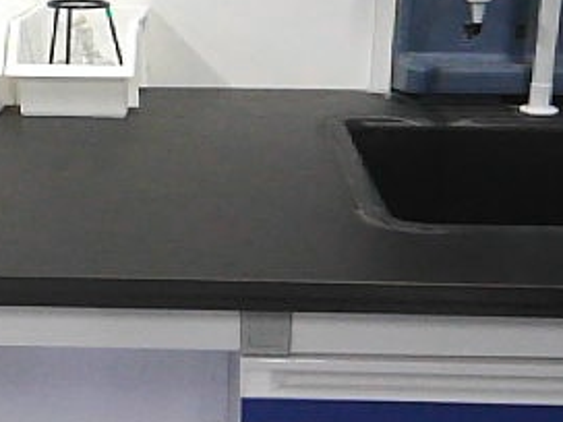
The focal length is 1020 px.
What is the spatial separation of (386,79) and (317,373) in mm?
756

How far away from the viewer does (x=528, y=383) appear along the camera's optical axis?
2.601 ft

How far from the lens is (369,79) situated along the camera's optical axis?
147.4cm

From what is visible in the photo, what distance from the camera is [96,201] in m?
0.910

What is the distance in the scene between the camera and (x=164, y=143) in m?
1.126

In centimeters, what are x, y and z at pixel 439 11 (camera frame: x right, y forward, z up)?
(21.1, 141.9, 27.0)

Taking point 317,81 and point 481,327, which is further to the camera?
point 317,81

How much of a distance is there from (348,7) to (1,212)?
0.719 metres

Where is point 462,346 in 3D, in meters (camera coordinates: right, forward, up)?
(0.133, 0.776, -0.101)

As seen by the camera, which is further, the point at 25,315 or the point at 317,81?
the point at 317,81

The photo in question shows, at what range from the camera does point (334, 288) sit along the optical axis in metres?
0.745

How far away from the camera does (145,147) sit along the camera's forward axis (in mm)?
1104

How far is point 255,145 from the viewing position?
1127 mm

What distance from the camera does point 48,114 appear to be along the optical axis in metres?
1.249

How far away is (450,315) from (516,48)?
2.528ft

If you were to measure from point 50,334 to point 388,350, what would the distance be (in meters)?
0.253

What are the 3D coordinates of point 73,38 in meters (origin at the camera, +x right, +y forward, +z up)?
(-0.264, 1.285, 0.220)

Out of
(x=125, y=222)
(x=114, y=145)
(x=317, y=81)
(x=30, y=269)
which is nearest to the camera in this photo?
(x=30, y=269)

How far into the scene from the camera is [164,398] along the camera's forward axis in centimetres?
118.8

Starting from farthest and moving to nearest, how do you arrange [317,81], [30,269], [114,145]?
[317,81], [114,145], [30,269]

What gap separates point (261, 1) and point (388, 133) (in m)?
0.306

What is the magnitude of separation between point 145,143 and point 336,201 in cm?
28.4

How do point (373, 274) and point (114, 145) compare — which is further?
point (114, 145)
